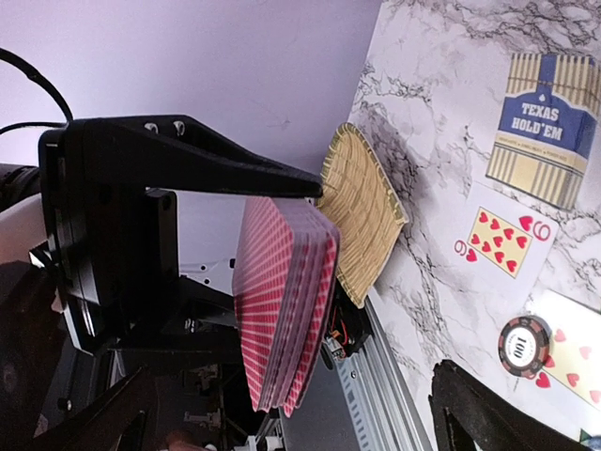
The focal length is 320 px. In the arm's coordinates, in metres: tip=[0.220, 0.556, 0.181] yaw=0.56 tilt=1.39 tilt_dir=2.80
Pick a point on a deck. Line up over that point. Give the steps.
Deck: pixel (285, 301)
Going straight down, the gripper lands at: (296, 386)
Offset right in the image ≈ 0.026 m (as if seen from straight overhead; perspective puts the point's pixel left of the landing spot)
Offset up in the image ≈ 0.023 m
Image right, in the arm's axes = (cos(yaw), sin(yaw)) = (cos(0.56), sin(0.56)) = (0.847, 0.531)
Image up, in the arm's axes = (-sin(yaw), cos(yaw)) = (-0.531, 0.847)
Move = offset right × image right + offset up × image up = 0.026 × (0.847, 0.531) + 0.023 × (-0.531, 0.847) = (0.010, 0.033) m
Target = tip + move = (0.220, 0.556) + (0.010, 0.033) = (0.230, 0.589) m
Distance to move = √(0.010² + 0.033²) = 0.034 m
Lined up to begin with (within 0.02 m)? 0.034 ≥ 0.02, so no
